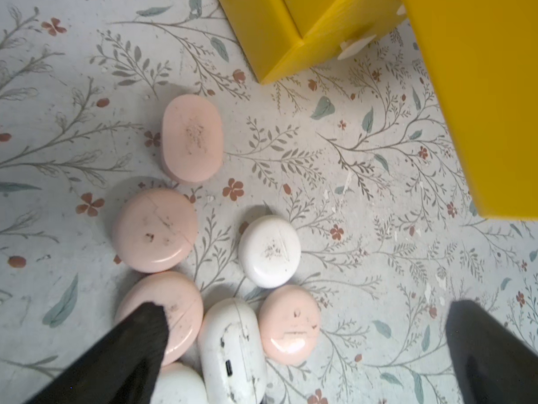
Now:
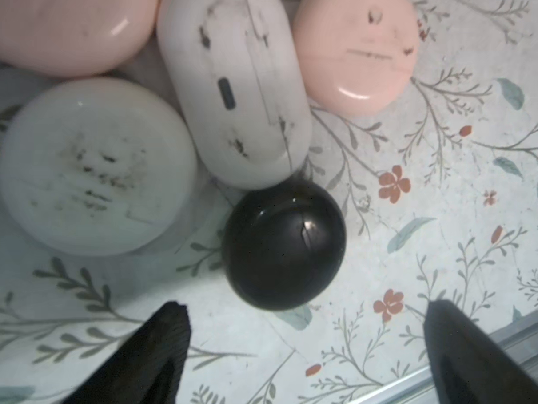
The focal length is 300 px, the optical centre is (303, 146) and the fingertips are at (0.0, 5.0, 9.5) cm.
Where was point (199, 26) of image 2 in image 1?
[220, 337]
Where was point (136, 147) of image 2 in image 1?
out of view
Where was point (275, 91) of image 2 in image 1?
[251, 362]
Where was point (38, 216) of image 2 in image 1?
out of view
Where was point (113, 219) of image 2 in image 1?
out of view
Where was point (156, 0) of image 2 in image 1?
[201, 322]
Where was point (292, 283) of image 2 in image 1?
out of view
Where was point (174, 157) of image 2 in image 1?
out of view
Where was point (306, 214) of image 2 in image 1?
out of view
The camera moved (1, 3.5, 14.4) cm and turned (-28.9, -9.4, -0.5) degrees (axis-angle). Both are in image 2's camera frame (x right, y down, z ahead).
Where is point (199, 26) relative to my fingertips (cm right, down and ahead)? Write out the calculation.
Same point in image 1: (220, 337)
Lens distortion: small, but non-square pixels can throw off triangulation
Estimated depth ~ 8.0 cm
Right of the camera ~ -2.8 cm
Down from the camera ~ -3.0 cm
From the fingertips = (right, down, depth) - fingertips = (-2.8, -3.0, 8.0) - (0.0, 5.0, 9.5) = (-2.8, -8.0, -1.5) cm
Between the fingers? no
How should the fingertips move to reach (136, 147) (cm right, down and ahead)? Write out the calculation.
Same point in image 1: out of view, so can't triangulate
Estimated depth ~ 8.3 cm
Right of the camera = (x - centre x) * depth / focal length = (136 - 303) * 8.3 / 300 = -4.6 cm
Down from the camera = (y - centre y) * depth / focal length = (147 - 146) * 8.3 / 300 = 0.0 cm
From the fingertips = (right, down, depth) - fingertips = (-4.6, 0.0, 8.3) - (0.0, 5.0, 9.5) = (-4.6, -5.0, -1.2) cm
Between the fingers? no
